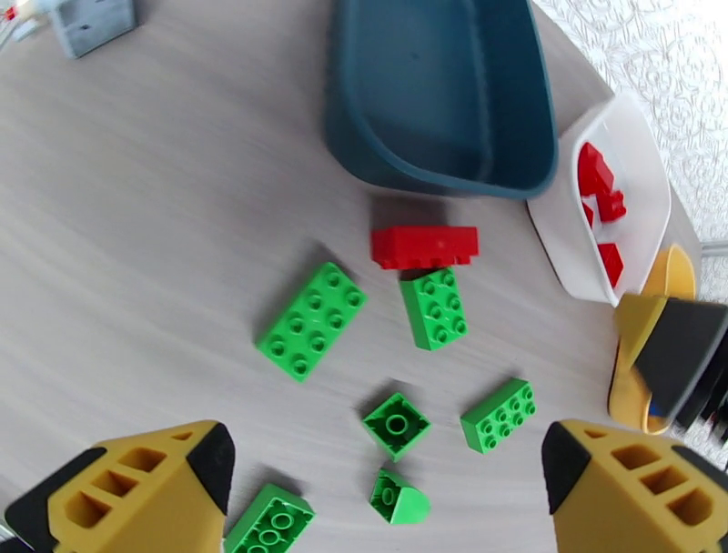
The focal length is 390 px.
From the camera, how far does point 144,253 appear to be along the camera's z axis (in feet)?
0.59

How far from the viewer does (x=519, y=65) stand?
262 mm

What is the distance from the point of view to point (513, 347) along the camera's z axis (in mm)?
305

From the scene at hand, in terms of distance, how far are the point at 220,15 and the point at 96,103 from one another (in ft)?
0.34

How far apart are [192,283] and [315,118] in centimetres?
12.7

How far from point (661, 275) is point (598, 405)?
172 millimetres

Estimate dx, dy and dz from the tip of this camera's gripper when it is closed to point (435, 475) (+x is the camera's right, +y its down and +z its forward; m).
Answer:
(0.045, 0.113, 0.174)

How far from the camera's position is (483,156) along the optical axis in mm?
287

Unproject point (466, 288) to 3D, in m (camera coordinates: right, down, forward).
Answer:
(0.068, 0.016, 0.282)

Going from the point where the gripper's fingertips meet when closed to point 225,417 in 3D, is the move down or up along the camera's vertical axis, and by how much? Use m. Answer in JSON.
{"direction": "down", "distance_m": 0.039}

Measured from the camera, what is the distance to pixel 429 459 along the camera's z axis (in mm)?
262

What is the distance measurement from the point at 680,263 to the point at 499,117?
1.194ft

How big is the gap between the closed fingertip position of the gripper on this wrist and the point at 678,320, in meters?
0.14

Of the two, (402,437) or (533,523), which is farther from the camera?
(533,523)

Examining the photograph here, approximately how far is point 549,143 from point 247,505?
1.046 ft

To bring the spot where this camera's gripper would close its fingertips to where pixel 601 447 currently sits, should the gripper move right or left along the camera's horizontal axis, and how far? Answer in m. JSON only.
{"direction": "right", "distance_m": 0.049}

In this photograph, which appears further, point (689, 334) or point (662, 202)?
point (662, 202)

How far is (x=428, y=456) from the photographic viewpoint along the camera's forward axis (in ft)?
0.86

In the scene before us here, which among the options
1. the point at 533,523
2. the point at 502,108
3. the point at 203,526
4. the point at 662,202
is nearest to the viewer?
the point at 203,526

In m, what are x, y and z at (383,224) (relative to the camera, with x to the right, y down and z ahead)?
(0.006, -0.029, 0.252)

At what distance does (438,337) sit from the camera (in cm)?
24.4

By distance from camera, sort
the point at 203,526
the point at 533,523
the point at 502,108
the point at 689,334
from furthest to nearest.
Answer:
the point at 533,523 > the point at 502,108 > the point at 689,334 > the point at 203,526

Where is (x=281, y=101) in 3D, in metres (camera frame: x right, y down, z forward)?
(-0.059, -0.105, 0.221)

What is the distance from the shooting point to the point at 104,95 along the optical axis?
165 millimetres

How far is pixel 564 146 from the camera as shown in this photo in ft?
0.91

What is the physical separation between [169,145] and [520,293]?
28.7 centimetres

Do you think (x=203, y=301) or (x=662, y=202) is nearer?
(x=203, y=301)
